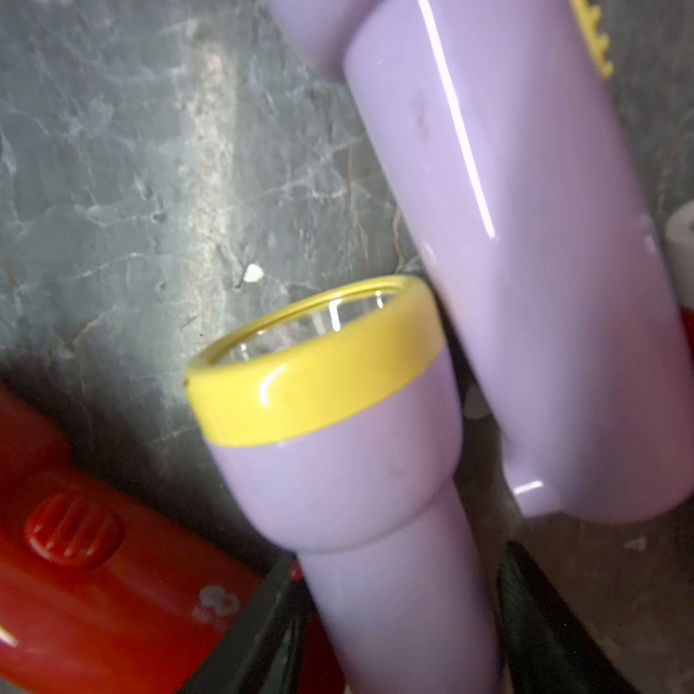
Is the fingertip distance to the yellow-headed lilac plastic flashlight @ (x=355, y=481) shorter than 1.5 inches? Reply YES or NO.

NO.

